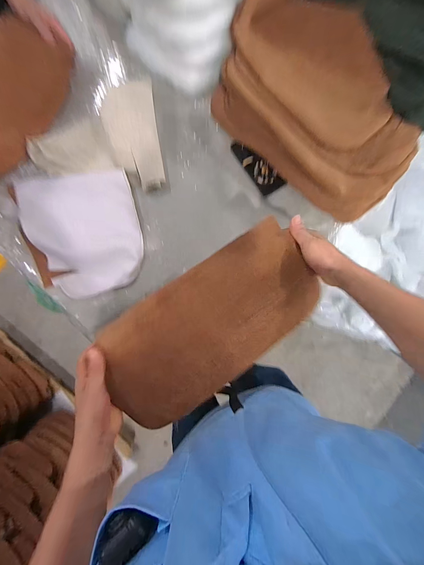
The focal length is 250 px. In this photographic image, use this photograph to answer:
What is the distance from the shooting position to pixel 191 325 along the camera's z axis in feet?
1.418

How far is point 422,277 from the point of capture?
1077 mm

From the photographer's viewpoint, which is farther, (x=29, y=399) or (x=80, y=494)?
(x=29, y=399)

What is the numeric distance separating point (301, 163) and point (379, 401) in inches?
52.97

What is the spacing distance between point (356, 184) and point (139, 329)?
544mm

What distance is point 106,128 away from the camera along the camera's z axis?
0.578 metres

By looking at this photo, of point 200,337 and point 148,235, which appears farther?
point 148,235

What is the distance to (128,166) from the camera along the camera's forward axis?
0.599 meters

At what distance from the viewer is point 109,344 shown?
1.281 feet

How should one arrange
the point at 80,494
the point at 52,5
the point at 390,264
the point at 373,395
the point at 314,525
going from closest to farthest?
the point at 314,525
the point at 80,494
the point at 52,5
the point at 390,264
the point at 373,395

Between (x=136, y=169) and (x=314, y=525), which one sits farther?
(x=136, y=169)

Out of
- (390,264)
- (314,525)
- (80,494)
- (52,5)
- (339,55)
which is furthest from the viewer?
(390,264)

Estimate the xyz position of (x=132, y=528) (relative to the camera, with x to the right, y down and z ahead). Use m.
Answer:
(-0.072, 0.224, 0.223)

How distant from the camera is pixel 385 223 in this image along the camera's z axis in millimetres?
1009

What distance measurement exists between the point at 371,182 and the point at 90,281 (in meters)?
0.685

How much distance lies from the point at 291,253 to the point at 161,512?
1.306ft

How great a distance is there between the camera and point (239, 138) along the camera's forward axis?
64.3 cm

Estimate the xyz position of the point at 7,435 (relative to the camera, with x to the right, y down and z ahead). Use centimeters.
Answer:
(-79.3, 59.4, 95.5)

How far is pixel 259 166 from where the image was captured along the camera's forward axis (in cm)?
62.8

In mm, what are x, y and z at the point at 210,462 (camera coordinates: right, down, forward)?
(-2, 208, 284)

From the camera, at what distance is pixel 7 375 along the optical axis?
3.632ft

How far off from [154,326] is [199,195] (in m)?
0.373

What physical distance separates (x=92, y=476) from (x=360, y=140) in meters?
0.826
